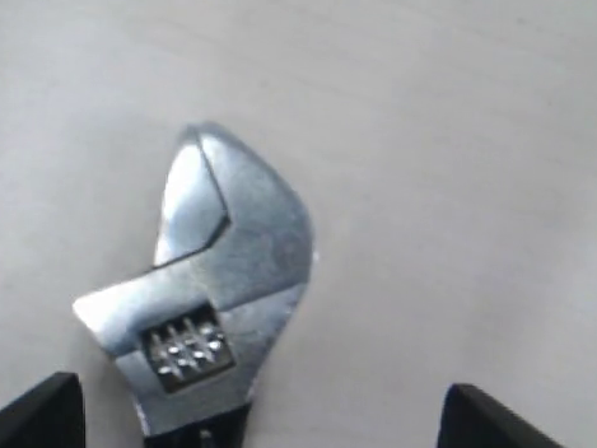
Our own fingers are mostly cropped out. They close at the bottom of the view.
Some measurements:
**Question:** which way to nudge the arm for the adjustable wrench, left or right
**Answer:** left

